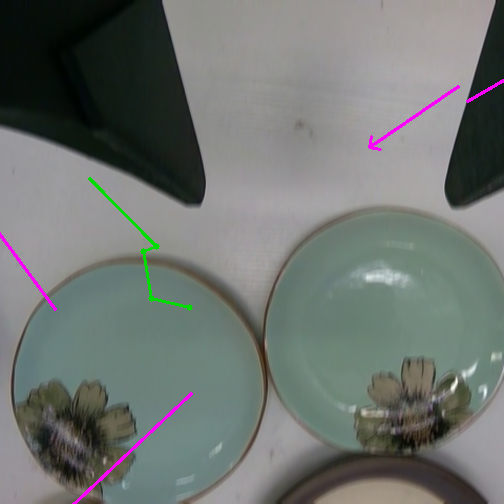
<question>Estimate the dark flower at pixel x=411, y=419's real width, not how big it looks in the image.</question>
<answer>0.063 m.</answer>
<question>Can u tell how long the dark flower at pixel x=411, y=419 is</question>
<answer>0.099 m.</answer>
